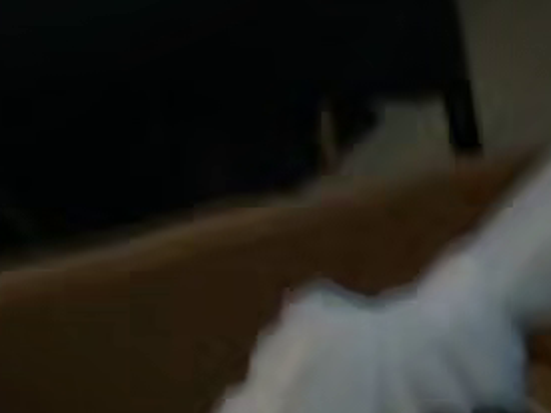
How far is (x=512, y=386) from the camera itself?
0.344 feet

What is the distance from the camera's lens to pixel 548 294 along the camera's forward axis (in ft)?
0.365

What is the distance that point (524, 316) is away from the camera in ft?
0.367

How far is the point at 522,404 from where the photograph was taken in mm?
104

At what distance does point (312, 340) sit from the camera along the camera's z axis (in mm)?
117

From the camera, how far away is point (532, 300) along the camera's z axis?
0.365ft

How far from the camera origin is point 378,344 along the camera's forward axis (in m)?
0.112
